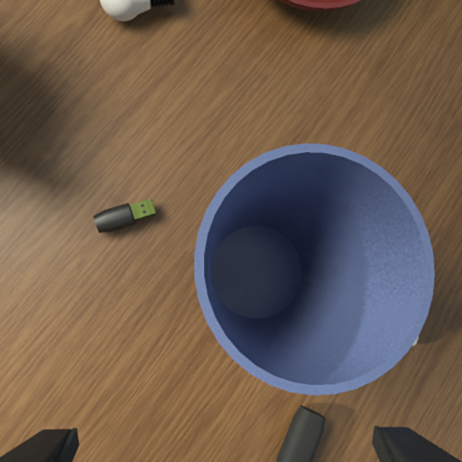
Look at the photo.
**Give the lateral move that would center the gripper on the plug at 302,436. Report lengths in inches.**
1.5 inches right

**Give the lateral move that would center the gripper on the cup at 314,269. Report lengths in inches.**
1.8 inches right

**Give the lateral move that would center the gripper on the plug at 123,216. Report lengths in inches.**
2.1 inches left

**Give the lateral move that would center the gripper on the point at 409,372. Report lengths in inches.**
4.2 inches right

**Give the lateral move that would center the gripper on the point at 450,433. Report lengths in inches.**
5.1 inches right

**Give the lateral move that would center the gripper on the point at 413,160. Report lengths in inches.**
4.6 inches right

